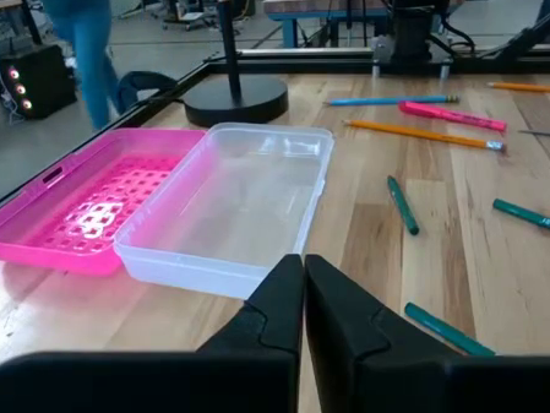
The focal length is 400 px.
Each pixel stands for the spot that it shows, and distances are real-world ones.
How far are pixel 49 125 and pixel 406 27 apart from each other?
3138 mm

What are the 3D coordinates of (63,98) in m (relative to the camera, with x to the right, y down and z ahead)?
(-1.836, -0.933, 3.394)

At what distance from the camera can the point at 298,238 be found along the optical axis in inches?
11.83

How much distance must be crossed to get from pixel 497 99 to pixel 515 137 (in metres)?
0.124

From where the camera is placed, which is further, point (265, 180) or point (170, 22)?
point (170, 22)

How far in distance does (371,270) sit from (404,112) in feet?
1.025

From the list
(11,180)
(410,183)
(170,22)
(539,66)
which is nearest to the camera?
(410,183)

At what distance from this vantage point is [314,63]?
721 mm

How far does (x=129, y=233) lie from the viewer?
0.292m

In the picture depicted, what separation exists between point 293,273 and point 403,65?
648 millimetres

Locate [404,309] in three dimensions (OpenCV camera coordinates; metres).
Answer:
(0.082, 0.065, 0.252)

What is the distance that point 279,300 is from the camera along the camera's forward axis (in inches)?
3.01

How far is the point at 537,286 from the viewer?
0.850 ft

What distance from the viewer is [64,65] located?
3357 millimetres

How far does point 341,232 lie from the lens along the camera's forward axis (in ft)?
1.065

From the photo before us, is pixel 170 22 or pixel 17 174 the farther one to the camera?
pixel 170 22

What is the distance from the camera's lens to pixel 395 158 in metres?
0.420

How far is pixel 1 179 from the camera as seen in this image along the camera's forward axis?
2.370 metres

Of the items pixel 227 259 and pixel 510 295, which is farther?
pixel 227 259

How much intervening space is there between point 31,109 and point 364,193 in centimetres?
355.6

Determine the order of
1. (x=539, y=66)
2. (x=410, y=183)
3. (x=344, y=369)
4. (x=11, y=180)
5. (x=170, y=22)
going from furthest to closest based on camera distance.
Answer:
(x=170, y=22) > (x=11, y=180) > (x=539, y=66) > (x=410, y=183) > (x=344, y=369)

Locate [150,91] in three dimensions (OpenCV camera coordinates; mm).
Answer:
(-208, -191, 656)

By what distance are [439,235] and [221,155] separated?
241mm
